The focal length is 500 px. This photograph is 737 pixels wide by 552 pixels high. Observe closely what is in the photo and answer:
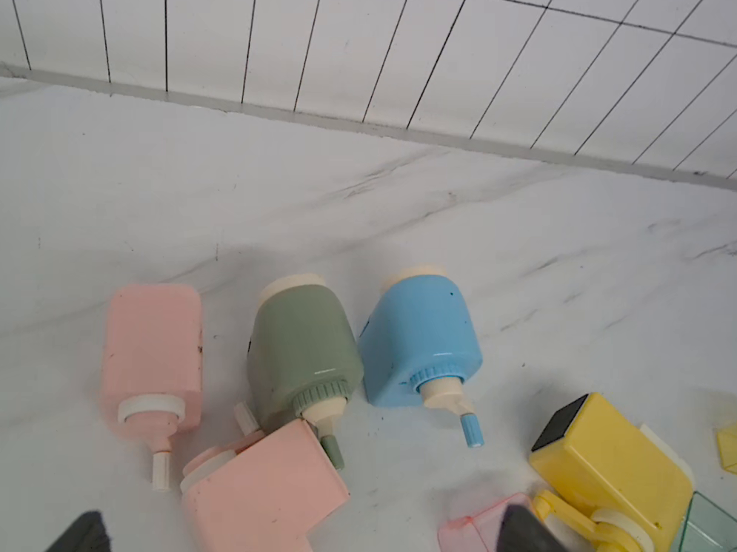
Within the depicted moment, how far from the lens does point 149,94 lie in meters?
0.45

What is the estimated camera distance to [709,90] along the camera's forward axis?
0.57 meters

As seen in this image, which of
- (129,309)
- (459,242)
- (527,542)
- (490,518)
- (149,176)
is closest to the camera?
(527,542)

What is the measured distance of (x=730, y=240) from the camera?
0.60 m

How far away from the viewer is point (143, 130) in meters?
0.41

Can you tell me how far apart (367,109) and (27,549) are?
45.0 centimetres

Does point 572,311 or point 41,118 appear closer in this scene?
point 41,118

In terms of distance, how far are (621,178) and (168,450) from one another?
0.53m

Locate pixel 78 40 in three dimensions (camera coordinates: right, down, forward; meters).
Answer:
(-0.271, -0.207, 0.418)

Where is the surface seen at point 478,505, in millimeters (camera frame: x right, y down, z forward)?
(69, 141, 357)

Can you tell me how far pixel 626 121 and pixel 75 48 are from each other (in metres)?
0.58

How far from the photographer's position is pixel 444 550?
13.02 inches

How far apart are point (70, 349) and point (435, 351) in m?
0.23

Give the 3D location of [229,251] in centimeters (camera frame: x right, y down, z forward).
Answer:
(-11.1, -1.9, 38.4)

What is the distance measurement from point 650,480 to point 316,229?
27.5 cm

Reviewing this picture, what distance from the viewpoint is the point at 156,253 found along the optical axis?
1.183 ft

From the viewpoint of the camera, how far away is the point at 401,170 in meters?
0.49

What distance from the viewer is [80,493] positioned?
0.27m

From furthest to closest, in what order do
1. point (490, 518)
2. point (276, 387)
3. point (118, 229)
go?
1. point (118, 229)
2. point (490, 518)
3. point (276, 387)

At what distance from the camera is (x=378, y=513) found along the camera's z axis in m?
0.33

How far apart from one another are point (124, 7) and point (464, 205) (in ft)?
1.16

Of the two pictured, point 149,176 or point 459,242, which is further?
point 459,242

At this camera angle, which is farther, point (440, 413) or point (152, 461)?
point (440, 413)
